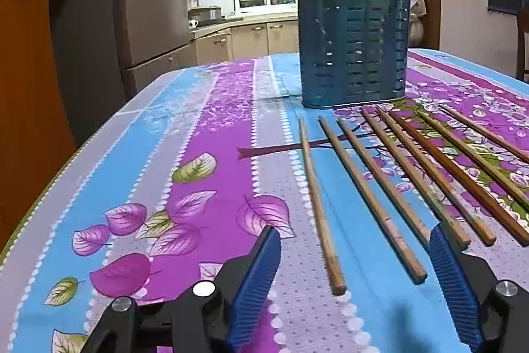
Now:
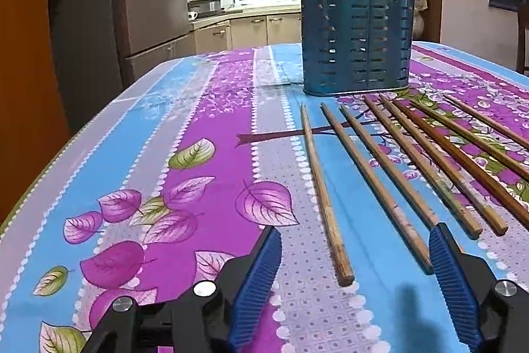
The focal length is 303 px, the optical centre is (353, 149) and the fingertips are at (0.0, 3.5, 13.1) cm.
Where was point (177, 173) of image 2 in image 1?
[180, 187]
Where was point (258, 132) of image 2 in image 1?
[257, 146]
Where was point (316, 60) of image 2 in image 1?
[314, 73]
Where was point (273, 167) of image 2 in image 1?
[272, 181]
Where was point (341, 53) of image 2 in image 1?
[338, 66]
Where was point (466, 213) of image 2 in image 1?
[455, 224]
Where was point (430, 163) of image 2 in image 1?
[423, 175]
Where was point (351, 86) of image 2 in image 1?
[348, 98]
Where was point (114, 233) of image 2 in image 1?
[121, 245]
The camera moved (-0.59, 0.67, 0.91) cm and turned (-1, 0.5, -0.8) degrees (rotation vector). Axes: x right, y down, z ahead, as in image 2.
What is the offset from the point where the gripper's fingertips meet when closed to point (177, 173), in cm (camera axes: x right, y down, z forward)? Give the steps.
In image 1: (180, 187)
Lens distortion: too large to triangulate
Estimated depth: about 21.2 cm
Right of the camera: about -14.1 cm
Down from the camera: about 1.9 cm
Offset = (right, down, depth) - fingertips = (-14.1, 1.9, 21.2) - (0.0, 3.5, 13.1) = (-14.1, -1.6, 8.1) cm
Is that point where the fingertips would close? no
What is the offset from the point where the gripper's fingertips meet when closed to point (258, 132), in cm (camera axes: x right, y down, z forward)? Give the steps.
In image 1: (257, 146)
Lens distortion: small
With the camera's turn undone = (257, 146) rotated by (1, -0.5, 0.8) degrees = (254, 139)
Parallax in y = 139 - 132 = 7 px, too small to triangulate
Estimated depth: about 27.8 cm
Right of the camera: about -9.1 cm
Down from the camera: about -1.6 cm
Offset = (right, down, depth) - fingertips = (-9.1, -1.6, 27.8) - (0.0, 3.5, 13.1) = (-9.1, -5.1, 14.7) cm
Is that point where the fingertips would close? no
